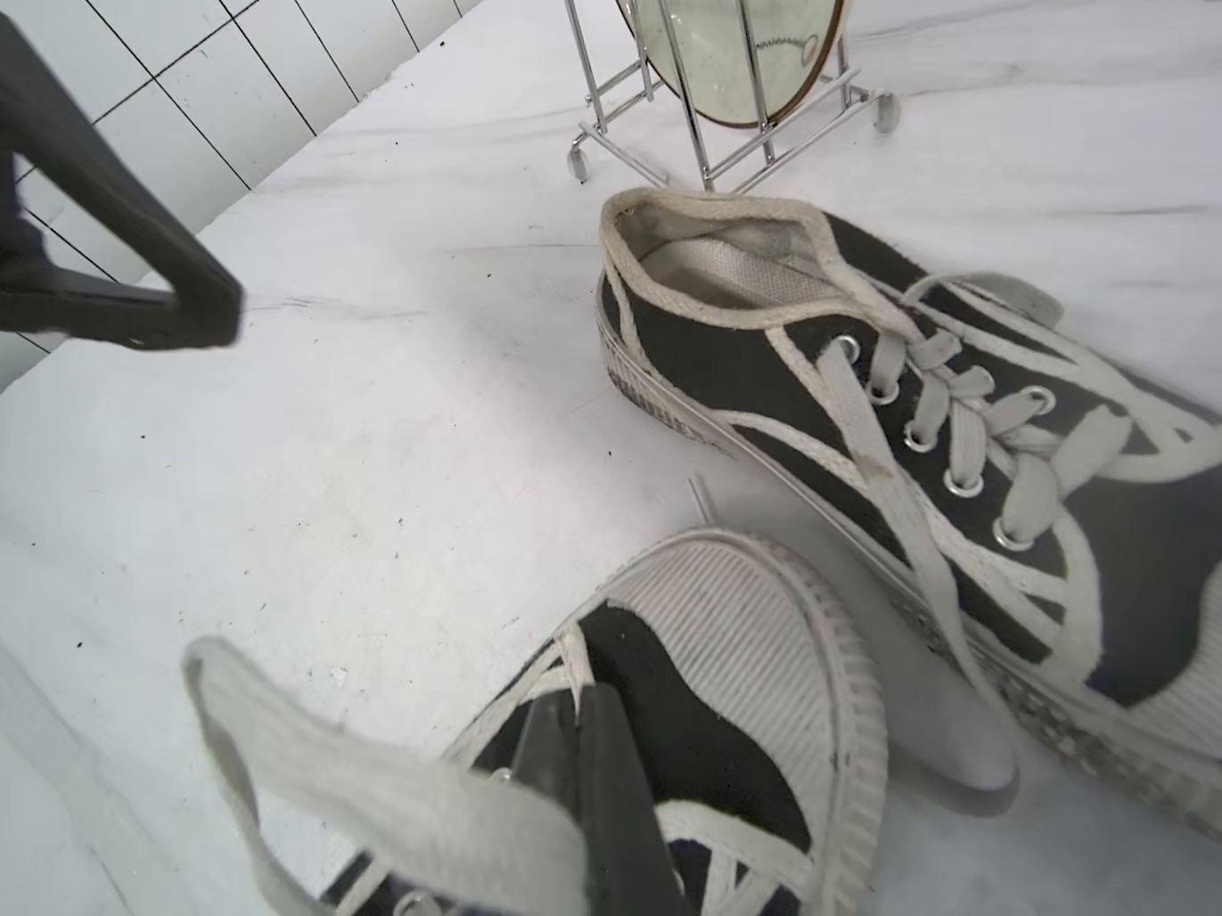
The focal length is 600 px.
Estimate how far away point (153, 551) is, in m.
0.320
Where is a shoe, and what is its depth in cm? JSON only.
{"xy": [1160, 591], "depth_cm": 13.7}
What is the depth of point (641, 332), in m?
0.204
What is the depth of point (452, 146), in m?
0.460
